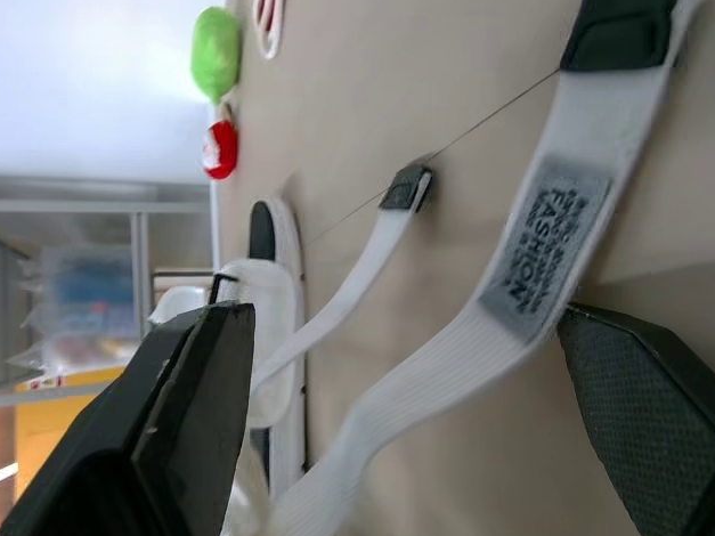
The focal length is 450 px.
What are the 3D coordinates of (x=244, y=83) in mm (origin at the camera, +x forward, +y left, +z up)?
(495, 126, 204)

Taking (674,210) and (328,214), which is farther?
(328,214)

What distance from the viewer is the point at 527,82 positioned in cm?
10.2

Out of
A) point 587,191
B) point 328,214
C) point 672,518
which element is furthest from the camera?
point 328,214

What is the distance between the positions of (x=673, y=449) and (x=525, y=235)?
1.89 inches

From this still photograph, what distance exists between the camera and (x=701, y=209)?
7.5 centimetres

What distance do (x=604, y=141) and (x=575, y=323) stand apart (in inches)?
1.38

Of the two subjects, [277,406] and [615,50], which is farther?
[277,406]

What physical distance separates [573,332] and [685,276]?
2.1 cm

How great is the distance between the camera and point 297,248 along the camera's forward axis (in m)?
0.29

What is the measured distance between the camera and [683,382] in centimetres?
6.1

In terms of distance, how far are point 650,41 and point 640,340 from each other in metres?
0.05

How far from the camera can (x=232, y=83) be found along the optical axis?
20.87 inches

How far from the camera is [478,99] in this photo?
0.12 m

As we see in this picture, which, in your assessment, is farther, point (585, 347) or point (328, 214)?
point (328, 214)

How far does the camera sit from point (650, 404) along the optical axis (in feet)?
0.21

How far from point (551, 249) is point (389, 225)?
0.06 m

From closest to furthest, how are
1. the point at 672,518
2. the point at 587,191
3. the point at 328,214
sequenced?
1. the point at 672,518
2. the point at 587,191
3. the point at 328,214

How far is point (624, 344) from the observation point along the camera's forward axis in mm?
72

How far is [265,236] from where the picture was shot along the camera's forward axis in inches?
12.63

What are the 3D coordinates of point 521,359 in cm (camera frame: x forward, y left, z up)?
(9.2, -3.4, -1.9)

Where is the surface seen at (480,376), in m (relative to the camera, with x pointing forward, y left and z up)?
(0.096, -0.027, -0.024)

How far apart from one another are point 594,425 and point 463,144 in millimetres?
79
